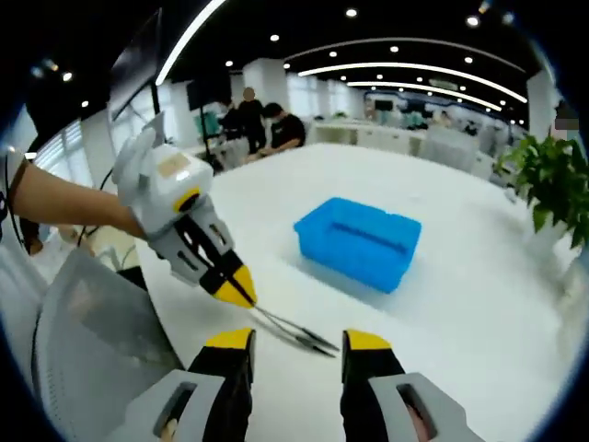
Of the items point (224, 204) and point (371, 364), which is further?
point (224, 204)

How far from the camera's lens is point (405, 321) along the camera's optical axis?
19.4 centimetres

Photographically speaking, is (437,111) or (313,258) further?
(437,111)

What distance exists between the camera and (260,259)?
12.32 inches

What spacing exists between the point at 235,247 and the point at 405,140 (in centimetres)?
252.7

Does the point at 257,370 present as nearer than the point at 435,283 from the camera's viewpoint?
Yes

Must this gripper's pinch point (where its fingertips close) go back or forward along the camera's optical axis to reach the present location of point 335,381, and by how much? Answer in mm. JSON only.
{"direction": "forward", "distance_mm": 25}

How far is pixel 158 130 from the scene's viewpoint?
0.60 m

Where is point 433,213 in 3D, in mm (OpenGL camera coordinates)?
(329, 50, -389)

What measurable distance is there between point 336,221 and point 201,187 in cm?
27.3

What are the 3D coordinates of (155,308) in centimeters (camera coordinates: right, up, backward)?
(-22.5, -11.9, -23.1)

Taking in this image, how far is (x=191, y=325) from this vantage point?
211 millimetres

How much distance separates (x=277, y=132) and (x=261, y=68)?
79.16 inches

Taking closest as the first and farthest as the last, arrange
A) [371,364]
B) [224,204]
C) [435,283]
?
1. [371,364]
2. [435,283]
3. [224,204]

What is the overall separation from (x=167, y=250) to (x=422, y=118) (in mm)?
5376

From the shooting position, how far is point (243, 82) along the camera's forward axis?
3.39 m

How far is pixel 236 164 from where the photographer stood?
226.8 centimetres

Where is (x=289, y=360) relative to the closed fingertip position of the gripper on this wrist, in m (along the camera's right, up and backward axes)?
(-0.012, -0.072, -0.050)

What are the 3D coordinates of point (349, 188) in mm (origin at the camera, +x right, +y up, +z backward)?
(145, 126, -521)

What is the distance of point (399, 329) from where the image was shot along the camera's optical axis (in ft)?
0.61

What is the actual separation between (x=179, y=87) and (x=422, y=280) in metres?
4.72

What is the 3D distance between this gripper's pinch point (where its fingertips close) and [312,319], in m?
0.10

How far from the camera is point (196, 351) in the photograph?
0.18 m

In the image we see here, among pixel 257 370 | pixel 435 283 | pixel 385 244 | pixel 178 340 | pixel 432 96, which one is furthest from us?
pixel 432 96

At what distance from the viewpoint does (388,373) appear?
54 millimetres

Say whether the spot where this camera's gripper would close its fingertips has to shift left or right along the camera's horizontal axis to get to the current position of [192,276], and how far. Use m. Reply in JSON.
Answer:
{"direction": "left", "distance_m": 0.108}

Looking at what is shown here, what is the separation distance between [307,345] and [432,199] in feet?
1.63
